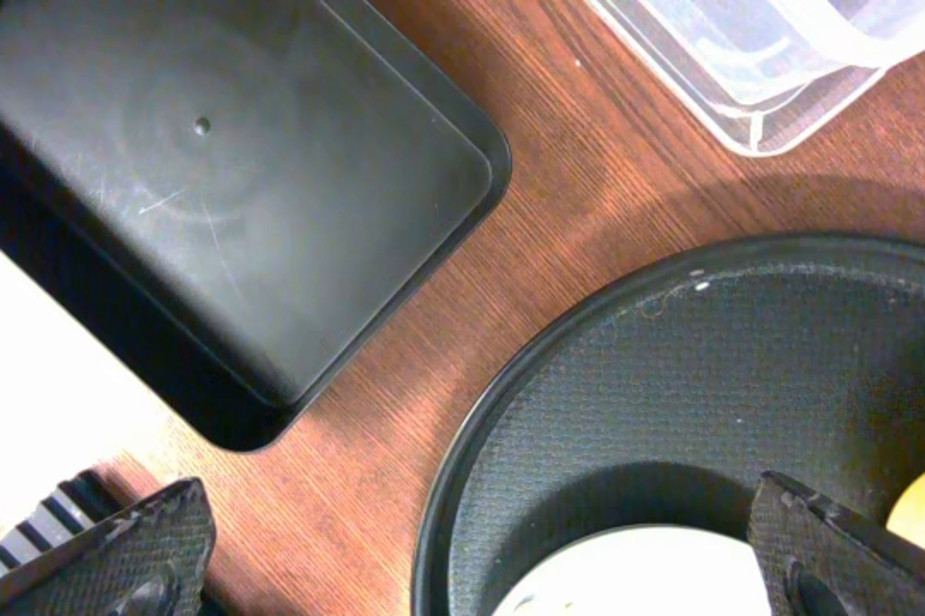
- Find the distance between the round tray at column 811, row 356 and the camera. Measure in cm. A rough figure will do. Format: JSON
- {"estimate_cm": 26}
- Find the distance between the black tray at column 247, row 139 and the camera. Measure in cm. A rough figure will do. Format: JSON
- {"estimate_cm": 27}
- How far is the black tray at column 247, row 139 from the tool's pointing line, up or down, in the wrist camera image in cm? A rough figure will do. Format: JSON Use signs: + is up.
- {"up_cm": 3}
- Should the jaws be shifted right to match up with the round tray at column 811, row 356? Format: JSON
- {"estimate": true}
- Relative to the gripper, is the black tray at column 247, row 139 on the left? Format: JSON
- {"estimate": true}
